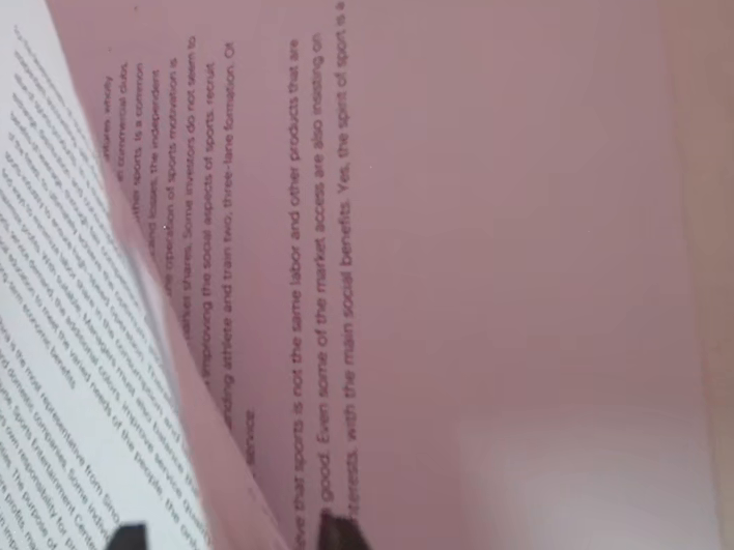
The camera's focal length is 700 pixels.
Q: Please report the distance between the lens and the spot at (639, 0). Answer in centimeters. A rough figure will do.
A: 13 centimeters.
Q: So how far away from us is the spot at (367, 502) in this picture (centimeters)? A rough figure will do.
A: 15 centimeters.
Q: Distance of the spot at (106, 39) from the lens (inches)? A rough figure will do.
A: 8 inches.
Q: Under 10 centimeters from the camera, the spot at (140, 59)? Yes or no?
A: No.
